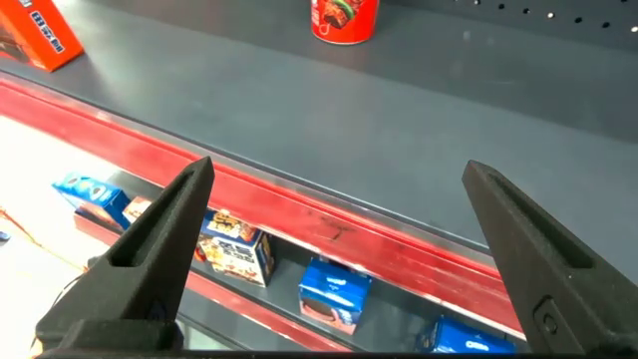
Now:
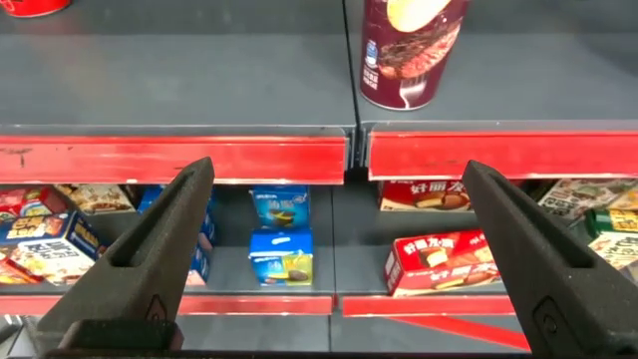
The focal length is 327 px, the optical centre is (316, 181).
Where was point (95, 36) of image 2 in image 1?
[411, 80]
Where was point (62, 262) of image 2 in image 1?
[235, 261]
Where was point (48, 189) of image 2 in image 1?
hidden
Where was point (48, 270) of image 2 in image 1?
[219, 261]
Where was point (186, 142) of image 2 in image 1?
hidden
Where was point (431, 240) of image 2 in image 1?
out of view
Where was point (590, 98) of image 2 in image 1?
out of view
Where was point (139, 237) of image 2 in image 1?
on the gripper
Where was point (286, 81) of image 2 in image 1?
out of view
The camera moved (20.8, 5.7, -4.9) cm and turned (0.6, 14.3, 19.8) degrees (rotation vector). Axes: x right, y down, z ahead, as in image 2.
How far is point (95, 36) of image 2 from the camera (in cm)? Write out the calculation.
Same point in image 1: (411, 80)
Lens distortion: small
With the camera's turn undone = (411, 80) rotated by (-0.6, -14.3, -19.8) degrees = (291, 75)
Parallax in x = 291 - 95 = 196 px
Pixels from centre = 291 - 316 = -25 px
Depth = (focal length · move right - pixels from centre · move ahead) / parallax = (327 · 20.8 - (-25) · (-4.9)) / 196 = (6801.6 - 122.5) / 196 = 6679.1 / 196 = 34.1 cm
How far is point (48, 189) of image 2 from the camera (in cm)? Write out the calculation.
Same point in image 1: hidden, so can't triangulate
Depth by eye ≈ 59.4 cm
